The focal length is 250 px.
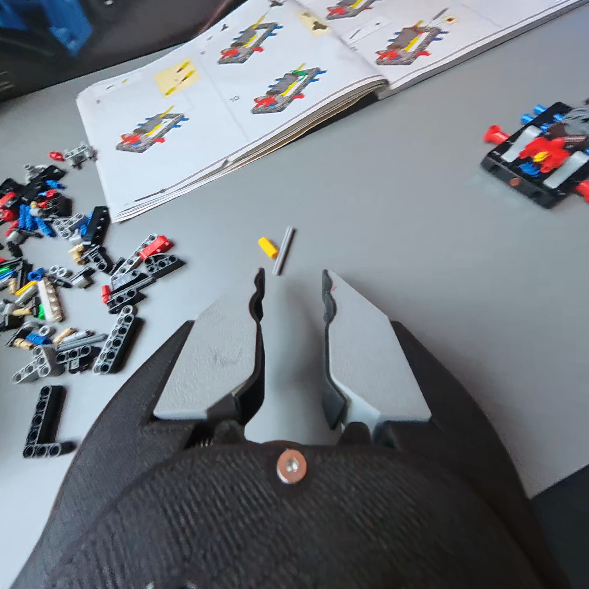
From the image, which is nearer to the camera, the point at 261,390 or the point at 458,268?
the point at 261,390

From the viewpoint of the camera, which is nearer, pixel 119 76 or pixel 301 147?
pixel 301 147

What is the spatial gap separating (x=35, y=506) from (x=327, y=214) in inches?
9.93

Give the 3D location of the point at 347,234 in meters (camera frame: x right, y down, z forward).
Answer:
(0.039, -0.044, 0.180)

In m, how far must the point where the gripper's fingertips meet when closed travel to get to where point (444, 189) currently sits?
0.134

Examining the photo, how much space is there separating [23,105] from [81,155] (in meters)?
0.133

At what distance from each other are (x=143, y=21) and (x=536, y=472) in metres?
0.491

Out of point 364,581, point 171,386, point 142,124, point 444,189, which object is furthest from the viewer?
point 142,124

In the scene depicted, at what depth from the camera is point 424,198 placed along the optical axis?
0.605 feet

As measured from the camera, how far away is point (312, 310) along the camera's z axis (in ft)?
0.535

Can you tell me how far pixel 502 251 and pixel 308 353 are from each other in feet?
0.477

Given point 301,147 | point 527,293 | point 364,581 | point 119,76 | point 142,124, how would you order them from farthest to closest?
point 119,76 → point 142,124 → point 301,147 → point 527,293 → point 364,581

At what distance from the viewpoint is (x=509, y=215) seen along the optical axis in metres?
0.173

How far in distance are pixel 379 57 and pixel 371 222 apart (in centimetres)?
18.4

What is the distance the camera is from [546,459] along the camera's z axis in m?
0.125

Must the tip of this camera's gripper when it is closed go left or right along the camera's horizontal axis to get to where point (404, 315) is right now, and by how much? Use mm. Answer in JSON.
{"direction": "right", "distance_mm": 70}

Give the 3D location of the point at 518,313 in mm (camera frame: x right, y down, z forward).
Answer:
(136, 11, 150)

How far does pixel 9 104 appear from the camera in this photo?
0.274 m

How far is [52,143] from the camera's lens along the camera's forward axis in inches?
9.65

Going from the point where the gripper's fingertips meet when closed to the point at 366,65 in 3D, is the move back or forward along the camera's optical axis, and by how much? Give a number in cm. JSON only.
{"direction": "forward", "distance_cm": 6.5}

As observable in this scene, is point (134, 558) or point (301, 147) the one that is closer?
point (134, 558)

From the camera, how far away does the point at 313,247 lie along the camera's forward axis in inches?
7.07

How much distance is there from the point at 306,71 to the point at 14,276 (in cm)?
29.6

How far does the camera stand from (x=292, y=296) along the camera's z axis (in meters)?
0.168

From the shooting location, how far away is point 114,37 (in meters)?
0.264

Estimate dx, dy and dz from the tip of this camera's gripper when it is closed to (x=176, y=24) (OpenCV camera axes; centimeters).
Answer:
(-12.9, -28.3, 12.0)

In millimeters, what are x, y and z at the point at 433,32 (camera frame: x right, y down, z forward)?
(136, -257, 242)
